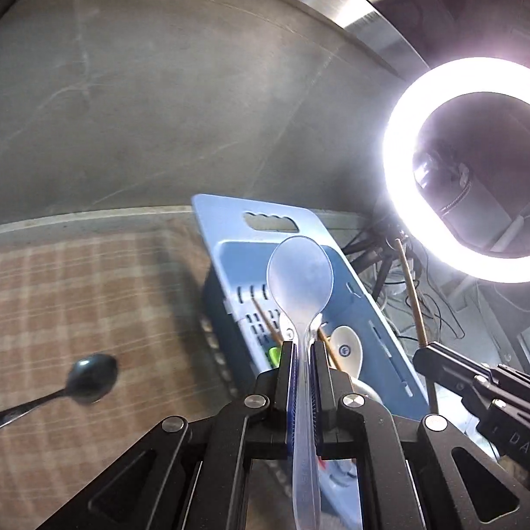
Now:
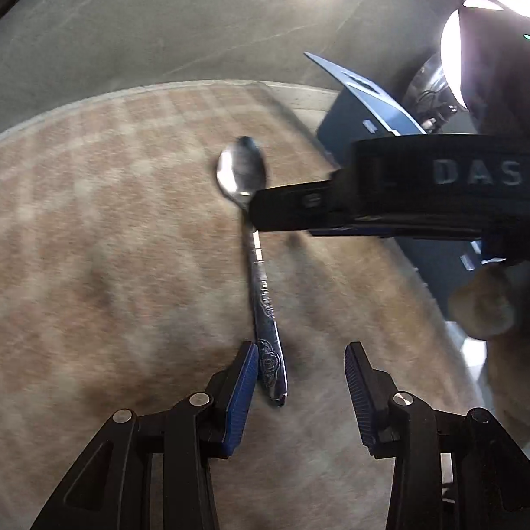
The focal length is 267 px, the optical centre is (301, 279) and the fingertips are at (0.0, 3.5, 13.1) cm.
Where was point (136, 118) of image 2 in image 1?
[34, 279]
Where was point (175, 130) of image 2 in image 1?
[55, 300]
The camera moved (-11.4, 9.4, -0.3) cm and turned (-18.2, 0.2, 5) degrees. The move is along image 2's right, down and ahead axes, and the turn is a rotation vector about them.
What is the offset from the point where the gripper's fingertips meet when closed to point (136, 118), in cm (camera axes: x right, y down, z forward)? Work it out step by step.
Same point in image 1: (34, 279)
Lens distortion: too large to triangulate
Estimated depth ≈ 14.1 cm
Right of the camera ≈ -12.2 cm
Down from the camera ≈ -11.9 cm
Offset = (right, down, depth) - fingertips = (-12.2, -11.9, 14.1) - (0.0, 3.5, 13.1) = (-12.2, -15.4, 1.0) cm
Between the fingers? no
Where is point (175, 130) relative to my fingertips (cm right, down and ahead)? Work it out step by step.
Same point in image 1: (55, 300)
Lens distortion: too large to triangulate
Estimated depth ≈ 15.3 cm
Right of the camera ≈ -9.0 cm
Down from the camera ≈ -10.7 cm
Offset = (right, down, depth) - fingertips = (-9.0, -10.7, 15.3) - (0.0, 3.5, 13.1) = (-9.0, -14.2, 2.2) cm
Between the fingers? no
